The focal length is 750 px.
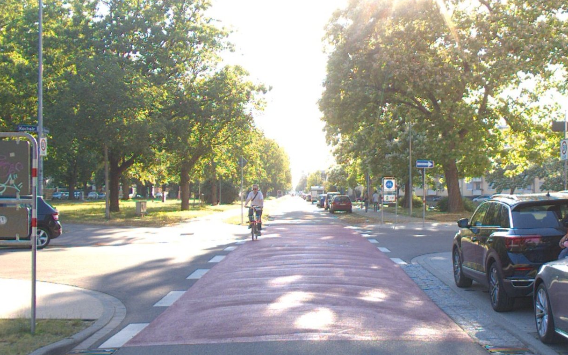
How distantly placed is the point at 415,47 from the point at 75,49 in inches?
718

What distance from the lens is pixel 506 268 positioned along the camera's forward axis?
31.5 feet

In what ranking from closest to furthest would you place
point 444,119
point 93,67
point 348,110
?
point 93,67 < point 444,119 < point 348,110

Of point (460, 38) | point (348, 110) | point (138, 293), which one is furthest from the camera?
point (348, 110)

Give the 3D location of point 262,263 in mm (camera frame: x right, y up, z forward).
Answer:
(-457, -1806, 16725)

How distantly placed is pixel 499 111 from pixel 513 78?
2084 mm

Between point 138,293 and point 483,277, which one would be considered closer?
point 483,277

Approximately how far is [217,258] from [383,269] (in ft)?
14.4

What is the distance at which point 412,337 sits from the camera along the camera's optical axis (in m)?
8.35

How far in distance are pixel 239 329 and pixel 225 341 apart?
690 millimetres

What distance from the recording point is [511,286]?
9.73 meters

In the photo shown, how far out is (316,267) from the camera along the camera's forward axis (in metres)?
15.5

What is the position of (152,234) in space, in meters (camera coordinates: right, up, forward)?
(-4.81, -1.99, 28.38)

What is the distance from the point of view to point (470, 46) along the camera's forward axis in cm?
3858

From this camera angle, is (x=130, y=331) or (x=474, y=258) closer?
(x=130, y=331)

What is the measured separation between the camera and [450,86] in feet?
123

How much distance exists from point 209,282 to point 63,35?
31.1 metres

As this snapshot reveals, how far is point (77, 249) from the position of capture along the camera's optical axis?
22.2 meters

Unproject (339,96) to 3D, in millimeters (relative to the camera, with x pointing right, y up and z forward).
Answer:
(2970, 4153, 40729)

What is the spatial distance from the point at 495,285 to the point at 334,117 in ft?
99.5

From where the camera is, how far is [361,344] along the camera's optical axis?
26.2ft

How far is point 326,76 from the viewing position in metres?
41.2
